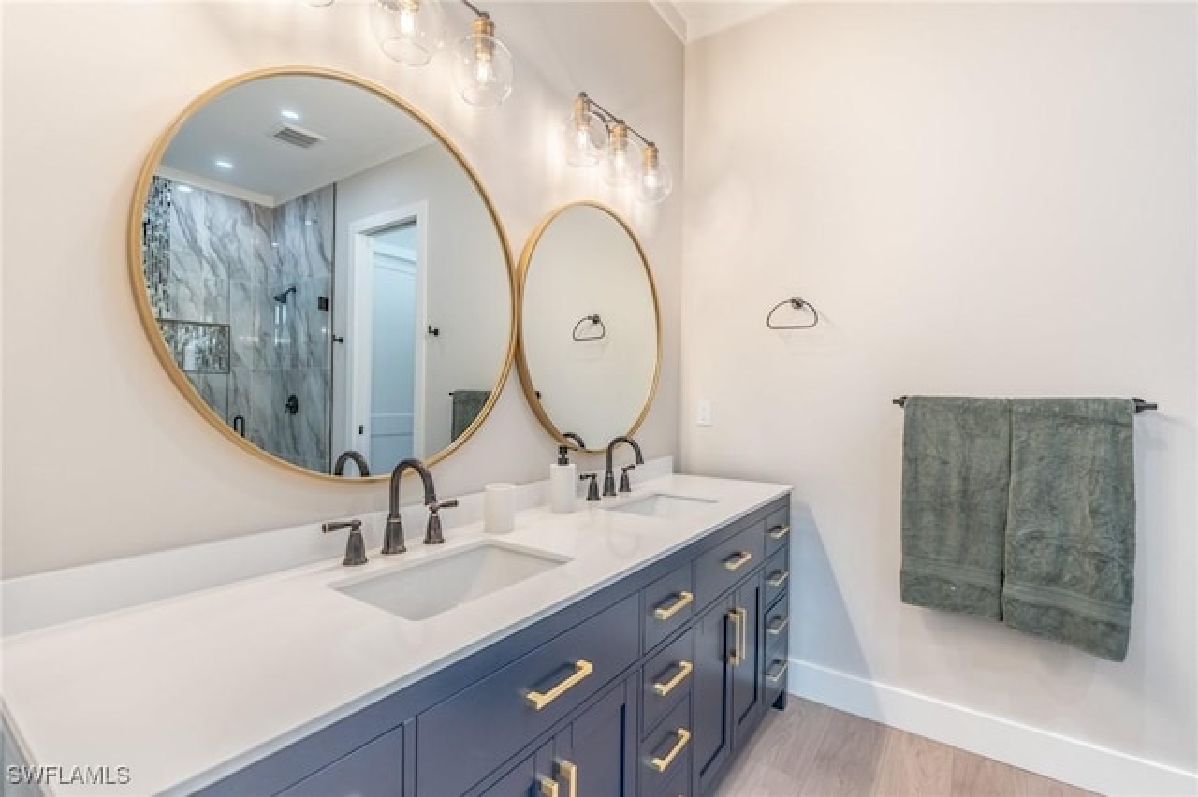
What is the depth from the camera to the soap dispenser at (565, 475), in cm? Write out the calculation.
Edges: (564, 444), (562, 513)
Physical span across the view ~ 20.6 cm
Span in pixels = sqrt((564 - 562)**2 + (513 - 444)**2) = 69 px
Focal length ~ 540 px
Depth = focal length * physical span / span in pixels = 540 * 20.6 / 69 = 161.2 cm
